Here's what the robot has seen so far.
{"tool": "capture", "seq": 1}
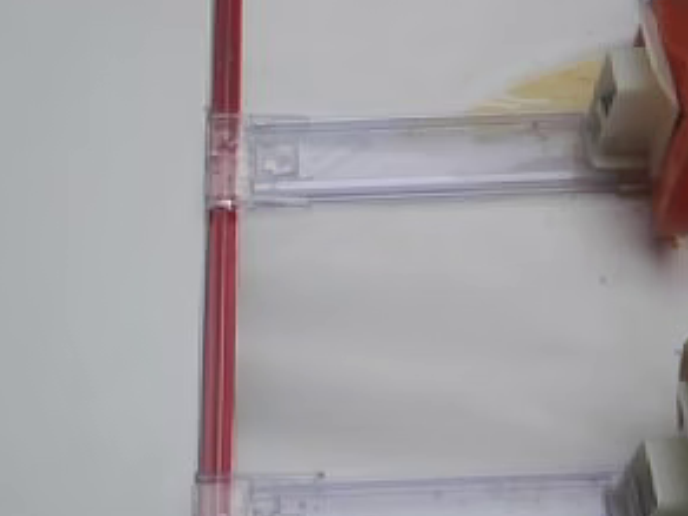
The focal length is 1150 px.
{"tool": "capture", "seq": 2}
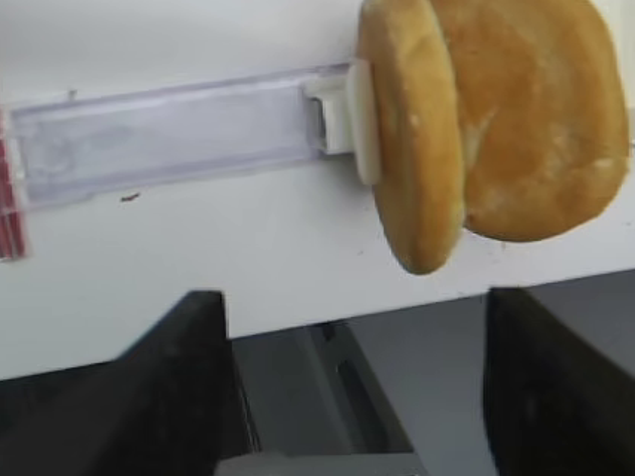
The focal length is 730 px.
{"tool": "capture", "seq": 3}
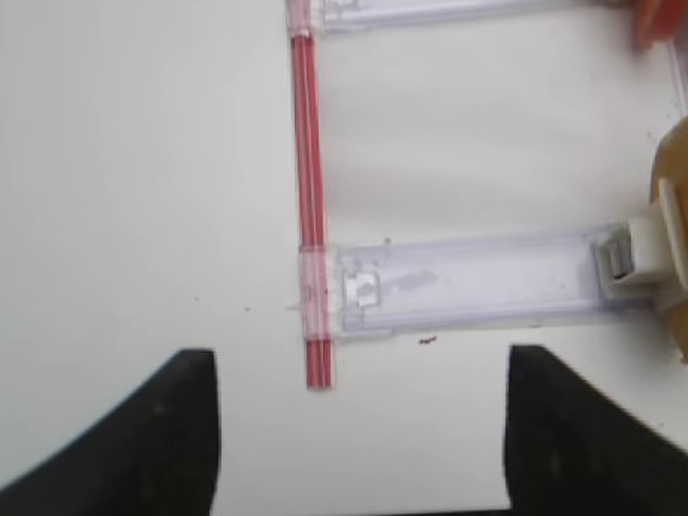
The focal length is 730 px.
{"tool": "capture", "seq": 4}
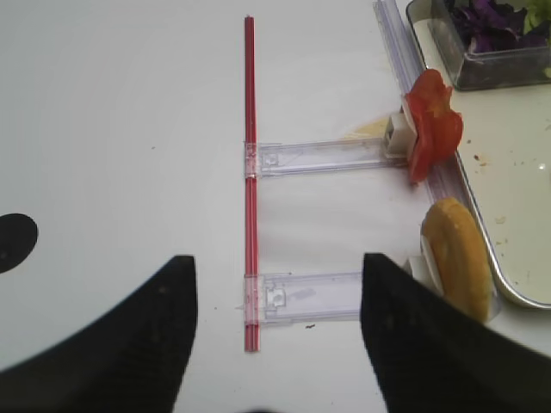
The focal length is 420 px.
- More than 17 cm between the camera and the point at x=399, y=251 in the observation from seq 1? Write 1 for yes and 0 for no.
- 1
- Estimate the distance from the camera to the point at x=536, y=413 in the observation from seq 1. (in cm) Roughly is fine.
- 35 cm
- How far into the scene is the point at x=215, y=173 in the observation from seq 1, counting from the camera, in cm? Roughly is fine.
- 40 cm
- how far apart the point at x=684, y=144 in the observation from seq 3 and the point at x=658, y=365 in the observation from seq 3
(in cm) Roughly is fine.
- 9 cm
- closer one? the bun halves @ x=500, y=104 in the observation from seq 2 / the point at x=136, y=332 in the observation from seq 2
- The bun halves @ x=500, y=104 in the observation from seq 2
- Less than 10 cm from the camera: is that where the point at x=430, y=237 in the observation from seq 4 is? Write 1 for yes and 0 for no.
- 0
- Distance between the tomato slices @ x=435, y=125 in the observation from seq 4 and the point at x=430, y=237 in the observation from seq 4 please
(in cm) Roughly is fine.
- 11 cm
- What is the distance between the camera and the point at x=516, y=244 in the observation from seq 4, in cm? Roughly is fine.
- 34 cm
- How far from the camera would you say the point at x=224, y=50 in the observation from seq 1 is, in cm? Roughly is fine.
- 43 cm
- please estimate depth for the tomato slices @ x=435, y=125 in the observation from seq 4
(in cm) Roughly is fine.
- 36 cm
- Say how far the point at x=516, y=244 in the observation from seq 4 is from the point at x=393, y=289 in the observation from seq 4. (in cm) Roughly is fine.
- 30 cm
